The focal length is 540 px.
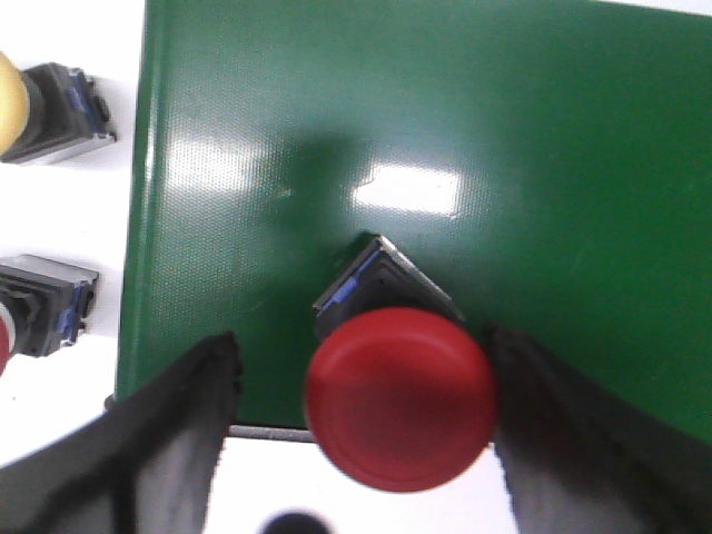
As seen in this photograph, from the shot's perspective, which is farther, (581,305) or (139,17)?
(139,17)

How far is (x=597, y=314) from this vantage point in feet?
0.613

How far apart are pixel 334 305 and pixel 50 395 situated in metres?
0.164

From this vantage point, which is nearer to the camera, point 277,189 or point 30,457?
point 30,457

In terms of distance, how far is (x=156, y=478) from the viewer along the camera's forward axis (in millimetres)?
81

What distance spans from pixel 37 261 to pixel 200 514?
0.572ft

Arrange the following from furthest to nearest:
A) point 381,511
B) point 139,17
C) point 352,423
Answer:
point 381,511 > point 139,17 > point 352,423

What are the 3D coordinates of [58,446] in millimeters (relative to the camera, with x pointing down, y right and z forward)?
(27, -40, 73)

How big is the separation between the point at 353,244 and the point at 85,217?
0.133 m

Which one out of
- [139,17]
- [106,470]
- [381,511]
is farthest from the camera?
[381,511]

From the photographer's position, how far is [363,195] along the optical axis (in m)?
0.178

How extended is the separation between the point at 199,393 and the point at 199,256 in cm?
8.6

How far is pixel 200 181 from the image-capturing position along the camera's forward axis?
0.175 m

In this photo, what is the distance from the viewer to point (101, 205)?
240mm

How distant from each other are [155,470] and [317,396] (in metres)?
0.031

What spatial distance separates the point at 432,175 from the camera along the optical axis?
0.178m

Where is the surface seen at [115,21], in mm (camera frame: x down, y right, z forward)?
(-93, -101, 231)

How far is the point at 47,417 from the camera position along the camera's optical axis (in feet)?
0.818

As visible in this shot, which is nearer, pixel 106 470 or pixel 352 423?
pixel 106 470

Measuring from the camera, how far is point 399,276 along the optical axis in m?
0.143

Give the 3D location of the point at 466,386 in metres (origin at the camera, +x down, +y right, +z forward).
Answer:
(0.027, 0.020, 0.101)

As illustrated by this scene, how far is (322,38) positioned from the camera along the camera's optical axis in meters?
0.171

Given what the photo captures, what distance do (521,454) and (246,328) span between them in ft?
0.341
